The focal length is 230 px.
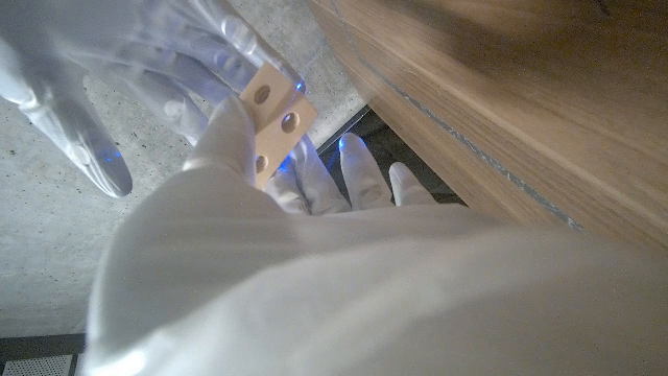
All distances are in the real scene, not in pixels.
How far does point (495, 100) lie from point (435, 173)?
374 millimetres

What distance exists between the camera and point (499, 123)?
0.669ft

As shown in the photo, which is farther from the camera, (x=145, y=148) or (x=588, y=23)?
(x=145, y=148)

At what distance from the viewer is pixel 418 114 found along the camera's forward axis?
375 millimetres

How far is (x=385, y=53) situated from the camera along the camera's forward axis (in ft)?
1.062

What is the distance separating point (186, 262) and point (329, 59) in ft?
2.394

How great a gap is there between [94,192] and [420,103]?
34.23 inches

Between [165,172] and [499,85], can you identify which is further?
[165,172]

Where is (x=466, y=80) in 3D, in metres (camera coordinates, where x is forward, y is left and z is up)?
(0.206, -0.121, 0.091)

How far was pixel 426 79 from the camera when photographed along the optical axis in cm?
27.3

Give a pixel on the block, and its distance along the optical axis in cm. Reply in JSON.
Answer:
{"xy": [273, 116], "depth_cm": 11.1}

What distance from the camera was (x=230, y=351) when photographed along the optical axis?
4.1cm

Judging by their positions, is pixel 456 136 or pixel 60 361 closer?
pixel 456 136

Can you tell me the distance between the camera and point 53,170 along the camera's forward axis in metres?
0.587

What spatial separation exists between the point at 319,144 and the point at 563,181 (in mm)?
715

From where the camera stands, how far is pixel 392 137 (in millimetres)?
664

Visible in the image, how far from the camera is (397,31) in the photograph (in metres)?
0.256

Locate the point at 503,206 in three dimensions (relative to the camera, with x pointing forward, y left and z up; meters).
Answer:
(0.318, -0.238, -0.016)
